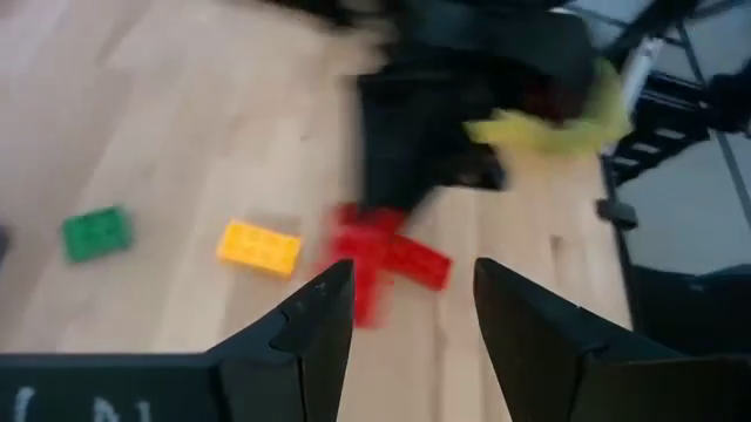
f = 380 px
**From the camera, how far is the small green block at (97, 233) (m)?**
Around 0.300 metres

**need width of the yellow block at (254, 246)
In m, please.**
Around 0.034 metres

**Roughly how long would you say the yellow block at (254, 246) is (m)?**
Around 0.064 metres

